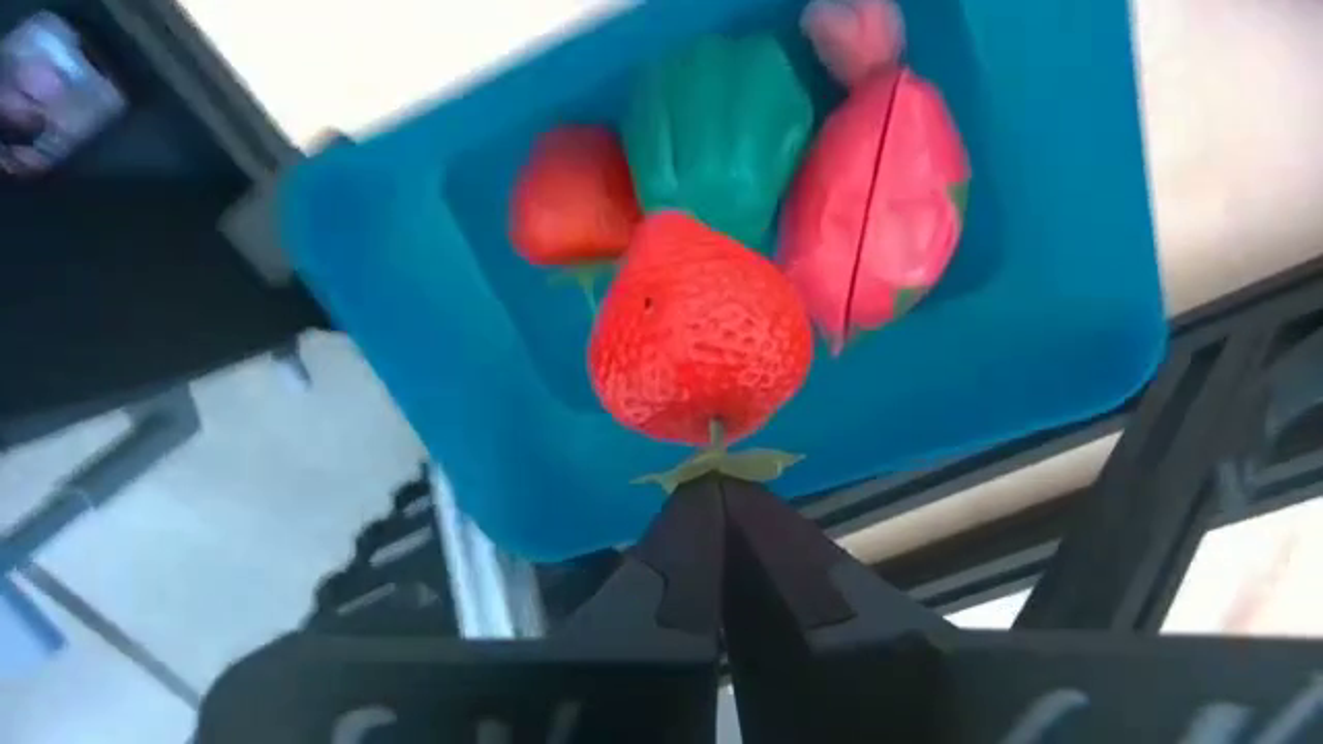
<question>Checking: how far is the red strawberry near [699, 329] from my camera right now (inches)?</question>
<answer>4.2 in</answer>
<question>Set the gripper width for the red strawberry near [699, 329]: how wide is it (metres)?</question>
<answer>0.036 m</answer>
